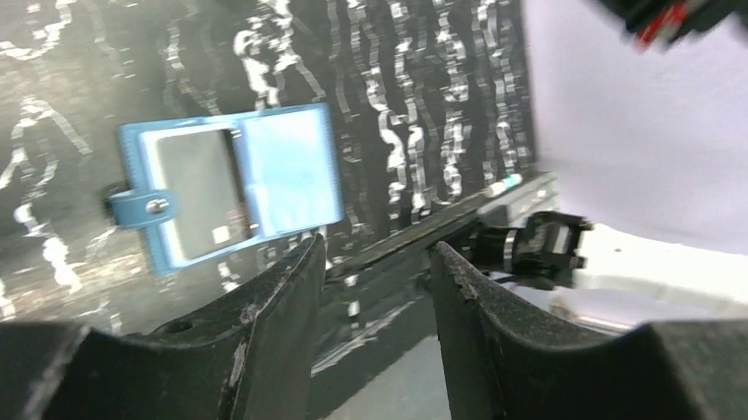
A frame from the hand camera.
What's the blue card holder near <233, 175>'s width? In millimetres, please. approximately 103 mm
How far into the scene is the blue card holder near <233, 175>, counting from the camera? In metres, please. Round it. approximately 0.32 m
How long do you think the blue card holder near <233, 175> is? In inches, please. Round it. approximately 7 in
